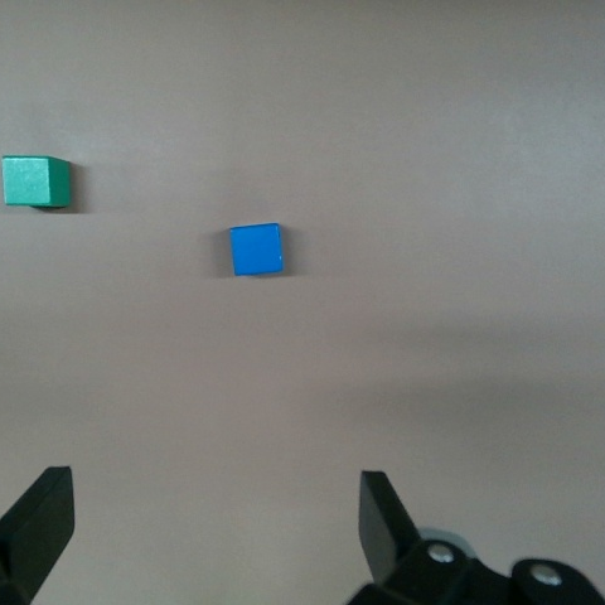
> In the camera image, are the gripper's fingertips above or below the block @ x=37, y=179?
The gripper's fingertips appear below the block @ x=37, y=179 in the camera image.
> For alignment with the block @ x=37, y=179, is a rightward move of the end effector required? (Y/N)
N
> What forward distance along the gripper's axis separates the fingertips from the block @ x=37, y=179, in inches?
13.9in from the fingertips.
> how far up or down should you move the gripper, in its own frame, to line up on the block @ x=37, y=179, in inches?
Move the gripper 5.8in up.
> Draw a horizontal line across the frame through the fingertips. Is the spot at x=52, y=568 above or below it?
In the frame, the spot at x=52, y=568 is below the fingertips.
